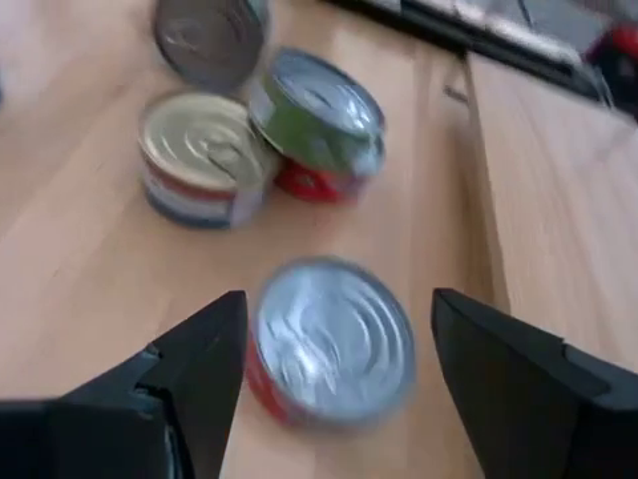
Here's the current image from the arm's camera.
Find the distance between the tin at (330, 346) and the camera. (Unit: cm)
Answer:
about 21.3 centimeters
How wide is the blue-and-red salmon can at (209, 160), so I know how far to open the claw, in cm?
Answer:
about 7.8 centimeters
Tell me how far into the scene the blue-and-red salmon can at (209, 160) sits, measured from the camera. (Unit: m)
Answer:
about 0.251 meters
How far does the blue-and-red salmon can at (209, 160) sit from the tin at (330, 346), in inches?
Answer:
about 4.9 inches
